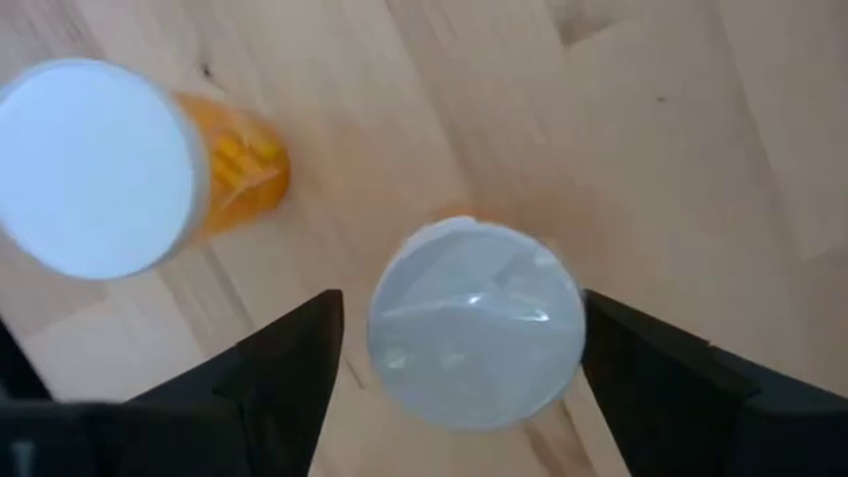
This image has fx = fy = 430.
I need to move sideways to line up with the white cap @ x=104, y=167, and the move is 7 centimetres left.
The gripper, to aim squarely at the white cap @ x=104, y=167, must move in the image up.
